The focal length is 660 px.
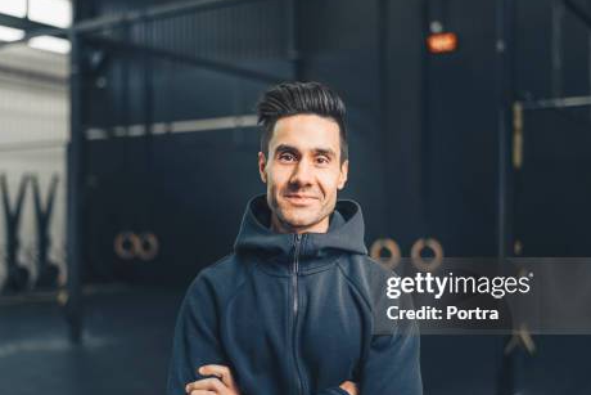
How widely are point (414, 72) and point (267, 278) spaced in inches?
239

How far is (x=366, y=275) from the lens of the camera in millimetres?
940

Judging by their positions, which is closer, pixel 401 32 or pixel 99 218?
pixel 401 32

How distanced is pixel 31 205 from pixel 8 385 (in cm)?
531

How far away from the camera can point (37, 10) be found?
7532mm

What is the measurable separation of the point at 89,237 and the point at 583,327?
21.4 ft

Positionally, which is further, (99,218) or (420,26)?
(99,218)

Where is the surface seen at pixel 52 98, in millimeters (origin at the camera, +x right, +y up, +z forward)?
(-3286, 1334, 8963)

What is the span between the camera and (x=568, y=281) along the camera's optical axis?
537 cm

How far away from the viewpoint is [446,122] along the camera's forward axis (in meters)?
6.41

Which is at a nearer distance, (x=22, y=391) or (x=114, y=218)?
(x=22, y=391)

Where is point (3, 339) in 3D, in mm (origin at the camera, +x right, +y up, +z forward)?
(-2305, -1115, 5207)

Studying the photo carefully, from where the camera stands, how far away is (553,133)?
5.92 m

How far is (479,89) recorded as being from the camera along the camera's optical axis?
20.7 feet

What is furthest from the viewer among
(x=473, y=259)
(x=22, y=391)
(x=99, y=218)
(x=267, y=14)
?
(x=99, y=218)

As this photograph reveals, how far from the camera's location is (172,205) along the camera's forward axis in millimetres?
8356

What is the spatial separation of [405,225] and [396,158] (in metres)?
0.70

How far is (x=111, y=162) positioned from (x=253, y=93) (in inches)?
102

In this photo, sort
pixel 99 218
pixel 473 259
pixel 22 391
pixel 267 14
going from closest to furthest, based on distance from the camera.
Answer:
1. pixel 22 391
2. pixel 473 259
3. pixel 267 14
4. pixel 99 218

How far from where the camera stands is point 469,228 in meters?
6.25

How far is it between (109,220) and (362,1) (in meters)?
4.49

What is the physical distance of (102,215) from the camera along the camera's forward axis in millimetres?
9135

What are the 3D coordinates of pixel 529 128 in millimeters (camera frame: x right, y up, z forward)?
(2106, 623, 5925)
